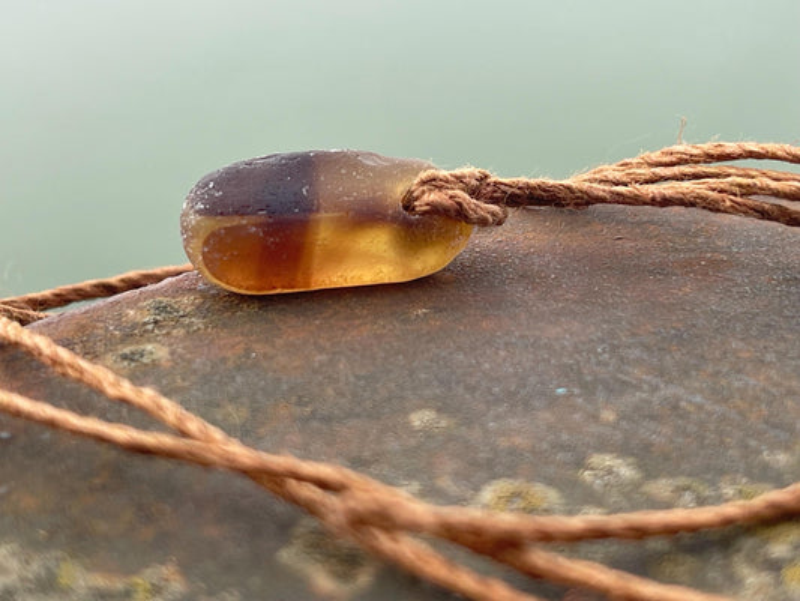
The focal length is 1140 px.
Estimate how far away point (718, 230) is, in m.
0.12
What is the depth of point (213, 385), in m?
0.09
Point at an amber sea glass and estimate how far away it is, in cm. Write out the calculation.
Location: (312, 223)
Edge pixels: (180, 223), (472, 229)
Apparent size = sqrt((472 - 180)^2 + (229 - 223)^2) = 292 px
Physical size: about 2.7 cm
Distance from the camera = focal length * physical size / apparent size = 1140 * 2.7 / 292 = 10.5 cm
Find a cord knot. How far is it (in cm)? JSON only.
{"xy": [455, 196], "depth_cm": 10.5}
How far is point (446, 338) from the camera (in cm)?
9.8
